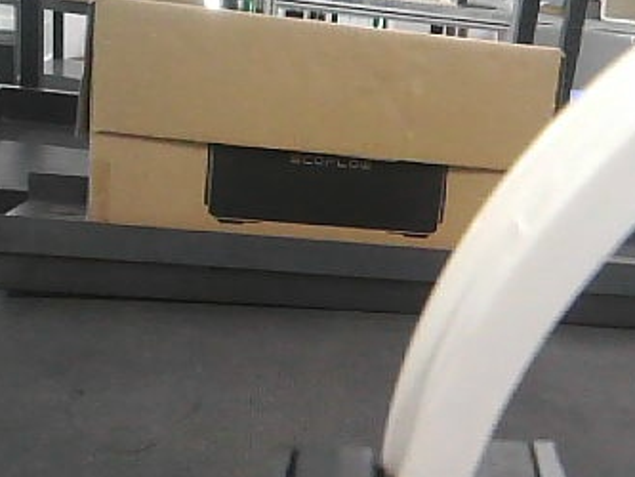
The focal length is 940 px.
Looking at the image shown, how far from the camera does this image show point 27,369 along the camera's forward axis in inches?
31.95

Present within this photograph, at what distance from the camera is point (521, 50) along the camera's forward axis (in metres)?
0.919

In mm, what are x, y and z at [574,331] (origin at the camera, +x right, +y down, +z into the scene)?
(270, 97, 973)

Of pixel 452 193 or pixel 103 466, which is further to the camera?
pixel 452 193

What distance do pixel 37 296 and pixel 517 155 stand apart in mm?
494

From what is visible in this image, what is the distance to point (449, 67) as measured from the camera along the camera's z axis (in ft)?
3.009

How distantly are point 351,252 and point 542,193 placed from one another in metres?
0.856

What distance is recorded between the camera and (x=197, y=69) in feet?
2.943

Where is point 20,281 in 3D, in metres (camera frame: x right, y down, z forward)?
(-0.281, 0.041, 0.927)

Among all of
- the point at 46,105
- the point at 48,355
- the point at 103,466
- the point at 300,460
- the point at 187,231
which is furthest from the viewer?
the point at 46,105

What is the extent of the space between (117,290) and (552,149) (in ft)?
2.894

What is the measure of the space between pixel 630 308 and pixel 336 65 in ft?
1.324

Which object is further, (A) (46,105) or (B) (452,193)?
(A) (46,105)

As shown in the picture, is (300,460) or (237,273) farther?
(237,273)

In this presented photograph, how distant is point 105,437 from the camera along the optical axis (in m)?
0.723

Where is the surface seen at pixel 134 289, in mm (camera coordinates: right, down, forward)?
(-178, 49, 940)

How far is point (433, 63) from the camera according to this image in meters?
0.915

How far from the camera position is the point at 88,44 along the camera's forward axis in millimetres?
965

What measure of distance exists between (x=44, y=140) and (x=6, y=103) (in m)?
0.158

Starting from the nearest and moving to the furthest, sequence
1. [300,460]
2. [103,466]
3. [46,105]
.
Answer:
[300,460] < [103,466] < [46,105]

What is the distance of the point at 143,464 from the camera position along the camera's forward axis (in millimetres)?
695

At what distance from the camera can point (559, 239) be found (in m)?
0.081

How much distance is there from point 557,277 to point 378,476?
0.029 meters
